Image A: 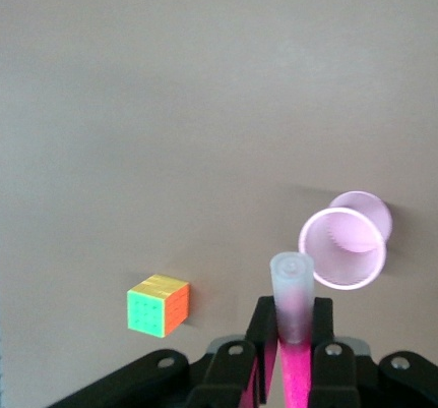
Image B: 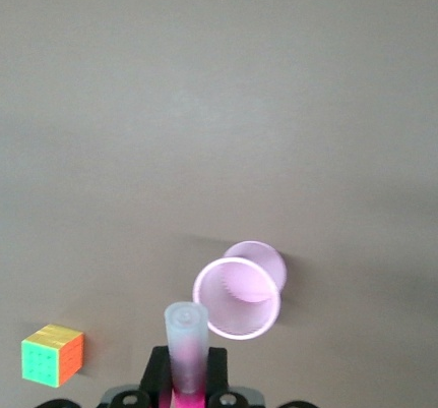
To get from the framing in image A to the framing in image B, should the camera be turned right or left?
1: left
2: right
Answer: 2
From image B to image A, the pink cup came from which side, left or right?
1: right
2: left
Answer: 2
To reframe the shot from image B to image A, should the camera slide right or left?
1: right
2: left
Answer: 2
